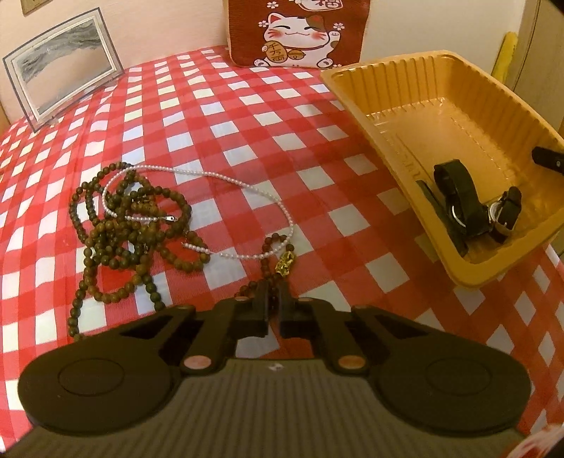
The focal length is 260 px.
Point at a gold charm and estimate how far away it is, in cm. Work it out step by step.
Location: (286, 260)
Edge pixels: (280, 274), (291, 251)
Apparent span = √((291 − 280)² + (274 − 251)²) = 25 px
Physical span ≈ 1.8 cm
Distance = focal length × physical span ÷ apparent span = 260 × 1.8 ÷ 25 = 18.7 cm
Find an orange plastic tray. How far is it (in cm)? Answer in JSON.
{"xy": [425, 110], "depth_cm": 27.6}
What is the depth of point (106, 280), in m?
0.17
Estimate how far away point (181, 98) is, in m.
0.33
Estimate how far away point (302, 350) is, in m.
0.15
